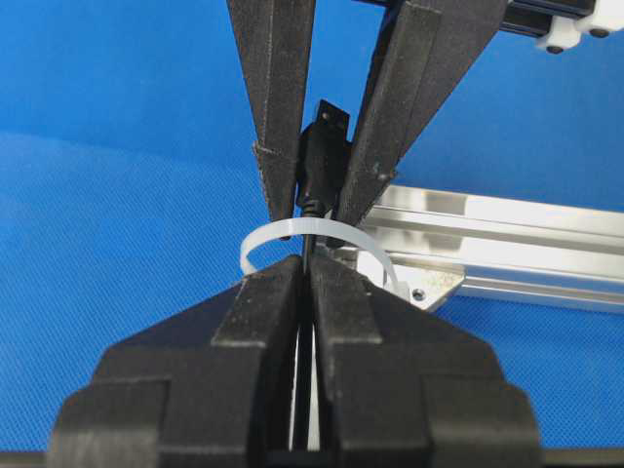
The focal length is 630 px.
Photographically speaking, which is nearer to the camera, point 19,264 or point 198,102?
point 19,264

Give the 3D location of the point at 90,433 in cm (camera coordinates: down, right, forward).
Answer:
(2.1, -2.4, 7.0)

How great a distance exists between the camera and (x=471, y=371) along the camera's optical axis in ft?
0.269

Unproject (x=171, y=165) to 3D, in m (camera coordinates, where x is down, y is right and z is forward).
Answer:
(-0.031, -0.055, 0.255)

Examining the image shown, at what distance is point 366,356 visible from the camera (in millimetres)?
87

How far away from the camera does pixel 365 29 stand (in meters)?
0.294

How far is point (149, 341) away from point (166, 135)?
179 mm

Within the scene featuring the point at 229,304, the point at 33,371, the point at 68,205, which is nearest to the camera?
the point at 229,304

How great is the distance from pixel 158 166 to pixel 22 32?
0.312 ft

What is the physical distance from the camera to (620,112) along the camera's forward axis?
282 mm

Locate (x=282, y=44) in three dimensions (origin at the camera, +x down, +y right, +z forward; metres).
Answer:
(-0.043, -0.006, 0.138)

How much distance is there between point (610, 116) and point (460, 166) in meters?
0.077

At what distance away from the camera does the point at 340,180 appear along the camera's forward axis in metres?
0.163

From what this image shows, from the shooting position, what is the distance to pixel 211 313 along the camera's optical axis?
107mm

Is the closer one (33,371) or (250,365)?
(250,365)

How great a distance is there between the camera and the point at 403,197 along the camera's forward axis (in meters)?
0.223

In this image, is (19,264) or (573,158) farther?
(573,158)

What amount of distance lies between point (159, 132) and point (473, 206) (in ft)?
0.425

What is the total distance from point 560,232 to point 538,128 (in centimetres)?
7.1

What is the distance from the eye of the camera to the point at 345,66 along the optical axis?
0.928 ft

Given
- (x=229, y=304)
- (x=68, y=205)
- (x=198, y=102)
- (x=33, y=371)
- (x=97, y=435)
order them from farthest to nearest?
(x=198, y=102), (x=68, y=205), (x=33, y=371), (x=229, y=304), (x=97, y=435)

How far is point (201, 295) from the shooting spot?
231mm

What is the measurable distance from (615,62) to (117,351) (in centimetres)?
28.4
